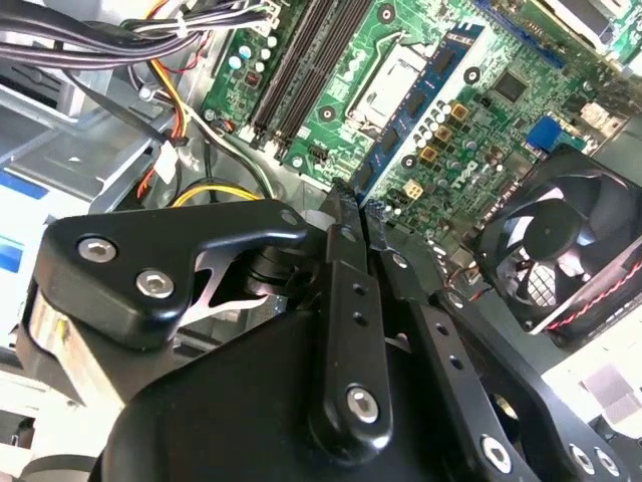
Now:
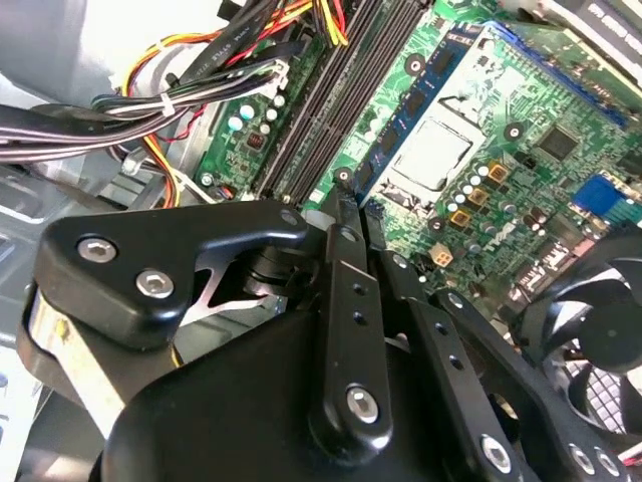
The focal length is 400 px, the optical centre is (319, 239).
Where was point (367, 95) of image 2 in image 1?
[345, 40]
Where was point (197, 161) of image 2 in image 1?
[201, 99]
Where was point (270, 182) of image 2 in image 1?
[264, 117]
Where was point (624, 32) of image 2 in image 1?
out of view
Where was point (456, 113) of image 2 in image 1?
[422, 57]
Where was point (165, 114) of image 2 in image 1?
[179, 37]
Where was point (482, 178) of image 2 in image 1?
[446, 116]
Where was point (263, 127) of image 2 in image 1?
[258, 65]
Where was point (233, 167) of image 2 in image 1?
[232, 104]
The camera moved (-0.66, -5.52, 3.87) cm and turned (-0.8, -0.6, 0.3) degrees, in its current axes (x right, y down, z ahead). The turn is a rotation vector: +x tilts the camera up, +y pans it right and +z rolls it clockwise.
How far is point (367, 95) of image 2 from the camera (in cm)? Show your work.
Match in image 1: (345, 40)
Lens distortion: small
With the camera's turn undone = (345, 40) rotated by (0.8, 0.6, -0.3) degrees = (348, 33)
Disparity in y = 33 - 95 = -62 px
Pixels from centre = 33 - 239 = -206 px
Depth = (focal length · move down - pixels from centre · move ahead) / disparity = (400 · (-5.52) - (-206) · 3.87) / (-62) = (-2208 - (-797.22)) / (-62) = -1410.78 / (-62) = 22.8 cm
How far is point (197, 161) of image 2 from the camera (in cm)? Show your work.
Match in image 1: (201, 99)
Lens distortion: small
With the camera's turn undone = (201, 99) rotated by (0.8, 0.6, -0.3) degrees = (204, 94)
Disparity in y = 94 - 161 = -67 px
Pixels from centre = 94 - 239 = -145 px
Depth = (focal length · move down - pixels from centre · move ahead) / disparity = (400 · (-5.52) - (-145) · 3.87) / (-67) = (-2208 - (-561.15)) / (-67) = -1646.85 / (-67) = 24.6 cm
